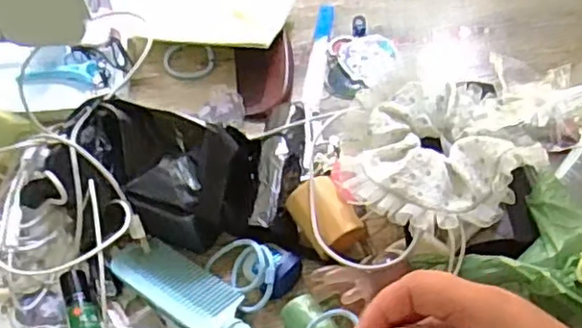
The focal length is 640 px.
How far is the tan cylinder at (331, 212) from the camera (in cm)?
46.5
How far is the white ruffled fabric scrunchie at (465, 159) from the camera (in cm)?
48.0
